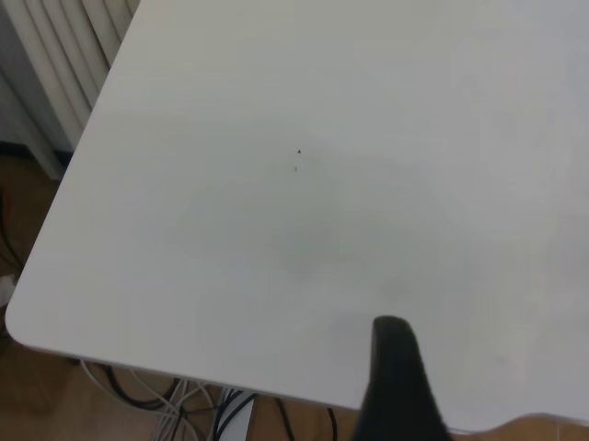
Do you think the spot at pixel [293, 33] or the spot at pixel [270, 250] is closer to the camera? spot at pixel [270, 250]
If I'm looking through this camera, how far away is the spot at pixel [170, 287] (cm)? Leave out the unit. 50.9
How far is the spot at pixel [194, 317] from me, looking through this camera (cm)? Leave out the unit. 49.5
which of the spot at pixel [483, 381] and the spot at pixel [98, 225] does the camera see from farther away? spot at pixel [98, 225]
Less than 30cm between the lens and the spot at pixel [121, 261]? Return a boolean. False
